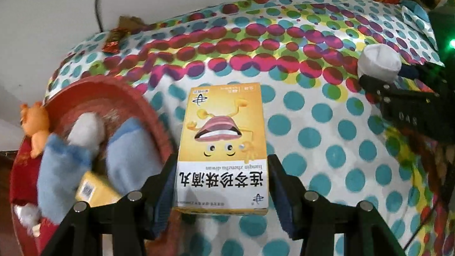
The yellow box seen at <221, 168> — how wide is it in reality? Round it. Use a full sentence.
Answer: To grasp the yellow box seen at <221, 168>, the gripper must open about 2 in.
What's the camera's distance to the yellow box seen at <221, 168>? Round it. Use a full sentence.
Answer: The scene depth at the yellow box seen at <221, 168> is 4 in.
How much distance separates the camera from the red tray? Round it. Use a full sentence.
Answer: The distance between the lens and the red tray is 10 in.
